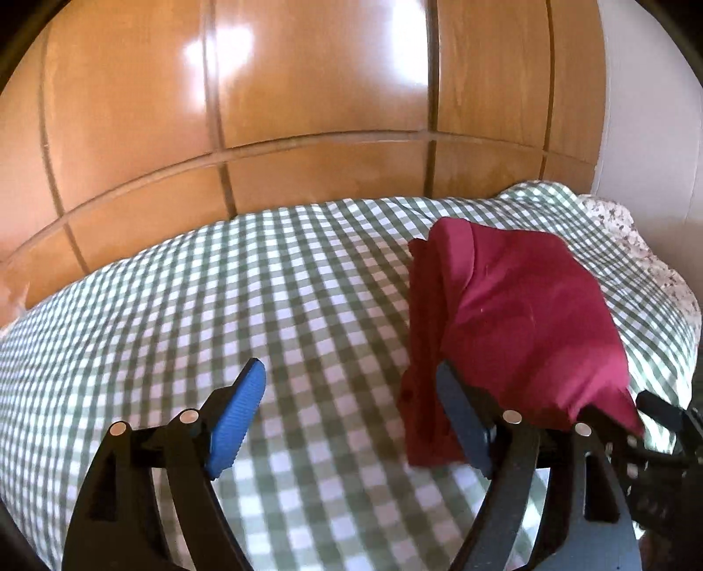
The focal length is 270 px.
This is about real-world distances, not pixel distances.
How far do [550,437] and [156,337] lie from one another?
34.0 cm

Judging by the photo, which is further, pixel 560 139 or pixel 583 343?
pixel 560 139

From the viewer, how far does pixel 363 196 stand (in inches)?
19.59

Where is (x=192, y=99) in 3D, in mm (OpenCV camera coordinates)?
(-252, -305, 293)

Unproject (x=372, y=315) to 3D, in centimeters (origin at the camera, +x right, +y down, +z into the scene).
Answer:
(1.9, 2.2, 26.2)

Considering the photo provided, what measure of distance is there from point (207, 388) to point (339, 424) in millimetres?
121

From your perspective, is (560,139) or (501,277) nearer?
(501,277)

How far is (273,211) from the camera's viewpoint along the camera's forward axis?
438 mm

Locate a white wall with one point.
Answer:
(650, 109)

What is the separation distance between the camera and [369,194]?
1.638 ft

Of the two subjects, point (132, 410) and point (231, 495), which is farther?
point (132, 410)

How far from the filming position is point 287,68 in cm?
31.1

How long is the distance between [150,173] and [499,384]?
1.778ft

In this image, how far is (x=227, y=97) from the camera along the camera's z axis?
0.31 m

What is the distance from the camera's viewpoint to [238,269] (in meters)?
0.33

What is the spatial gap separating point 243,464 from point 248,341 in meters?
0.12

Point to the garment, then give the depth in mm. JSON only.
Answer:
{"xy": [514, 316], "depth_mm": 169}

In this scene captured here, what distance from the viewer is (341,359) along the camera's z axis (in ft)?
0.73

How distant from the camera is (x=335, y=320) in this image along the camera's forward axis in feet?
0.84
